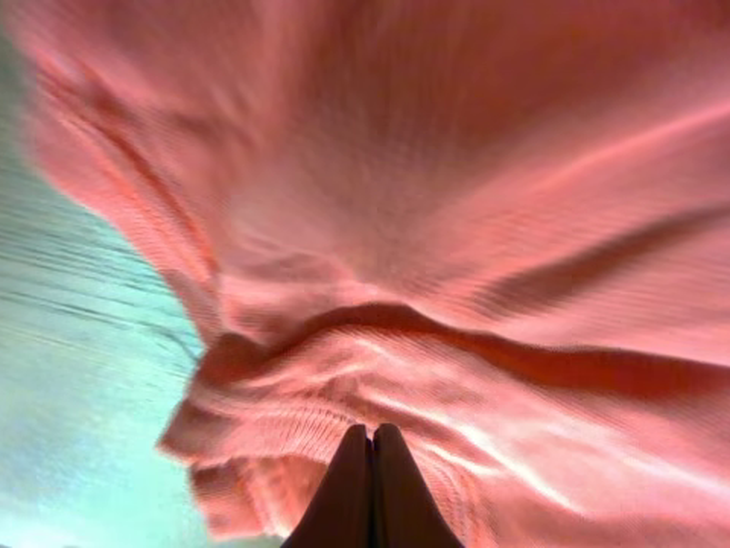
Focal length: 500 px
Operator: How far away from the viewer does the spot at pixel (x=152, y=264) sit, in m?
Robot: About 0.121 meters.
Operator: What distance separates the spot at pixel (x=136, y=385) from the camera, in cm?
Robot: About 16.7 centimeters.
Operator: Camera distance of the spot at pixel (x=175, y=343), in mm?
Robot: About 142 millimeters.
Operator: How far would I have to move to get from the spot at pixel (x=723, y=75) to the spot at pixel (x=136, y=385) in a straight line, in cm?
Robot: About 17.4 centimeters.
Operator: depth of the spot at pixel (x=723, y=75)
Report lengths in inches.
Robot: About 2.6 inches.
